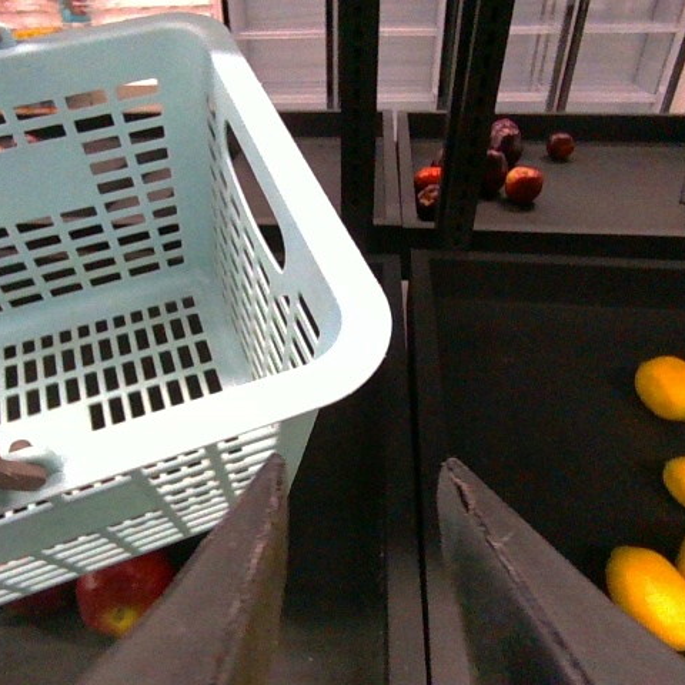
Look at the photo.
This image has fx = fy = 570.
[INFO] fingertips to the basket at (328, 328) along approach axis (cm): 11.9
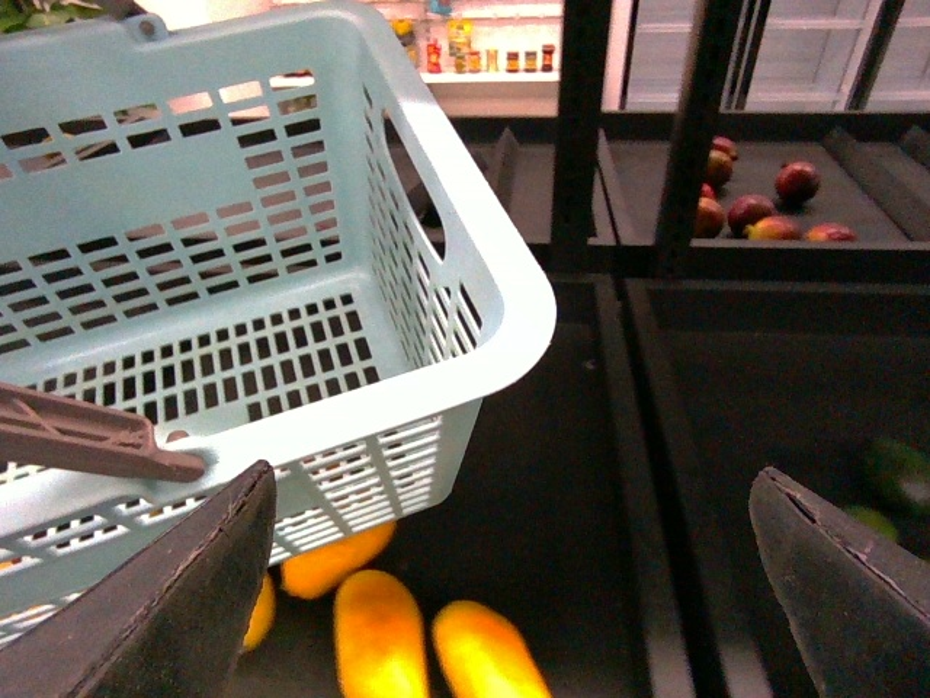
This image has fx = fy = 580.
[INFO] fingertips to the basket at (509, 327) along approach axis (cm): 9.3
